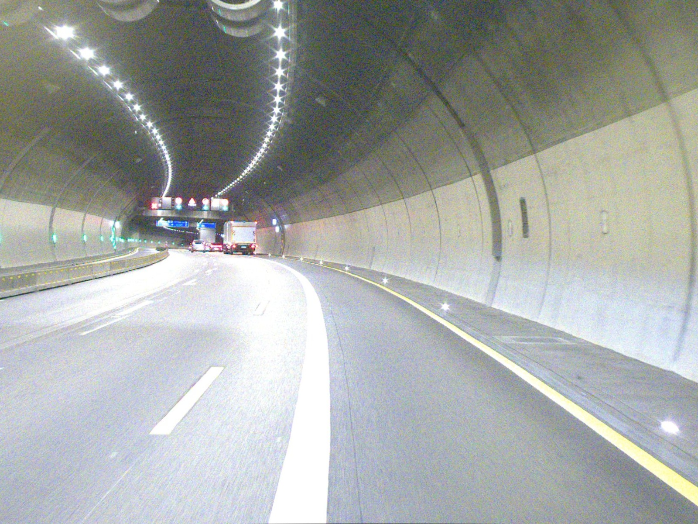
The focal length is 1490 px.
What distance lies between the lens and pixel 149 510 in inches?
327

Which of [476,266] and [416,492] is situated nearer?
[416,492]

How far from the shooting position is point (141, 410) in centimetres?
1293

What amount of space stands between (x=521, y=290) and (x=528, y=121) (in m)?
4.86

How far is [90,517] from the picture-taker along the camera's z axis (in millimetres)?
8145

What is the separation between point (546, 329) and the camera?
76.2 feet

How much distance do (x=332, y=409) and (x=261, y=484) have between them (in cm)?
387

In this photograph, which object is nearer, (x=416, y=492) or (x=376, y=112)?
(x=416, y=492)

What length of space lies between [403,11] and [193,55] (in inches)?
1054

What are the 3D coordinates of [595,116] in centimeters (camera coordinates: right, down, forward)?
(350, -205, 2116)

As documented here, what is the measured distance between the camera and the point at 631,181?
2020 cm

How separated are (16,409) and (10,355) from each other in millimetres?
5954

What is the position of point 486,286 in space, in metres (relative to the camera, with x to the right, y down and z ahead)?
(3.38, 0.59, 36.65)

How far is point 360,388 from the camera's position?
1494 centimetres

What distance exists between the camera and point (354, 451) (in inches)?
413

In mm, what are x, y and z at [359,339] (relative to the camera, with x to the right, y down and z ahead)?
(150, 1110, 21490)

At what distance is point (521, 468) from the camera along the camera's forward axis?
32.1ft

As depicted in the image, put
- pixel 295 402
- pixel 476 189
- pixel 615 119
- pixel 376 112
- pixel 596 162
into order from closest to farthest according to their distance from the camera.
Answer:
pixel 295 402
pixel 615 119
pixel 596 162
pixel 476 189
pixel 376 112

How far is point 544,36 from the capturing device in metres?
21.3

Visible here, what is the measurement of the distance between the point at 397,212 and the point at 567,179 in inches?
1643

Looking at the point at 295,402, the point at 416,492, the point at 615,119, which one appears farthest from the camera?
the point at 615,119

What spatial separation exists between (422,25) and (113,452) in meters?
20.7

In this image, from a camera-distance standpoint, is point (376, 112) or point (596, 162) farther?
point (376, 112)
